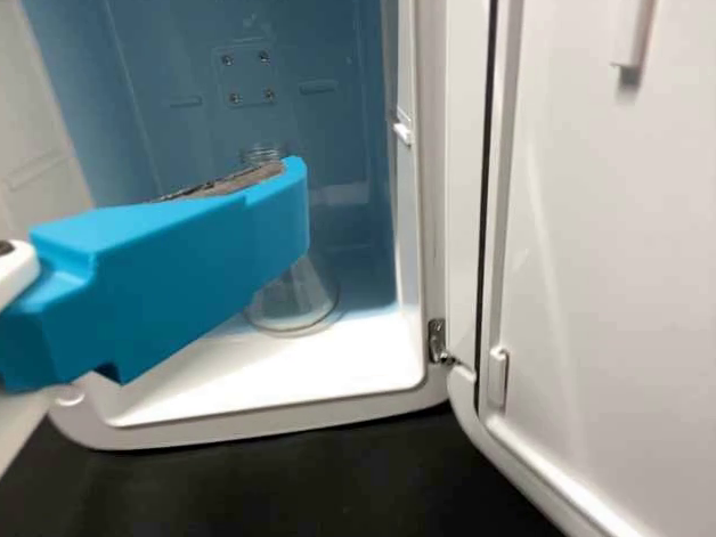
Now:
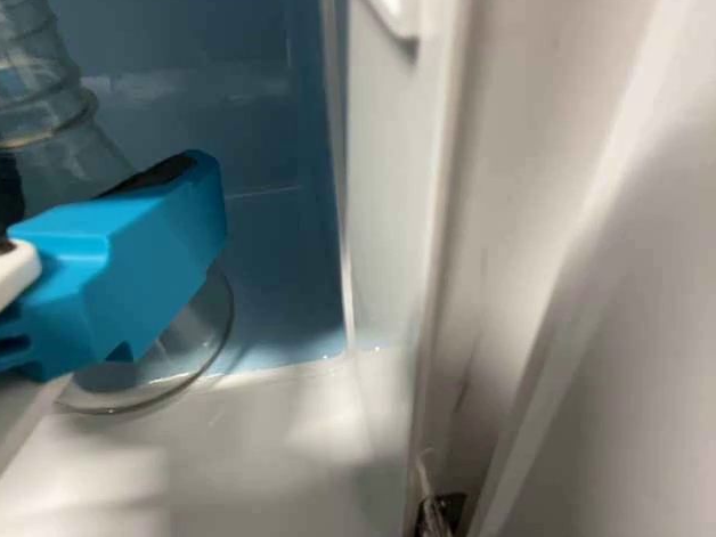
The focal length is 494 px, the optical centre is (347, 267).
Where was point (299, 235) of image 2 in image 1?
[371, 264]
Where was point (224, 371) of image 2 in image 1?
[336, 319]
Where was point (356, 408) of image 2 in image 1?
[404, 329]
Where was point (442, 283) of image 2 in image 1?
[421, 204]
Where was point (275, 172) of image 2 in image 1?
[357, 234]
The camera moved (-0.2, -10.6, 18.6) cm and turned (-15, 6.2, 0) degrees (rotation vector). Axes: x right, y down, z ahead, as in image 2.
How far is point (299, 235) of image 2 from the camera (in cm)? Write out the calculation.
Same point in image 1: (371, 264)
Lens distortion: small
With the camera's turn undone = (371, 264) rotated by (15, -6.2, 0) degrees = (317, 131)
Disparity in y = 131 − 235 = -104 px
Pixels from centre = 131 − 267 = -136 px
Depth = (focal length × move down − pixels from centre × move ahead) / disparity = (494 × (-10.6) − (-136) × 18.6) / (-104) = (-5236.4 − (-2529.6)) / (-104) = -2706.8 / (-104) = 26.0 cm
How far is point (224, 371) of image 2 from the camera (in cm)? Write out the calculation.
Same point in image 1: (336, 319)
Lens distortion: small
With the camera's turn undone = (336, 319) rotated by (15, -6.2, 0) degrees = (282, 189)
Disparity in y = 189 − 371 = -182 px
Pixels from centre = 189 − 267 = -78 px
Depth = (focal length × move down − pixels from centre × move ahead) / disparity = (494 × (-10.6) − (-78) × 18.6) / (-182) = (-5236.4 − (-1450.8)) / (-182) = -3785.6 / (-182) = 20.8 cm
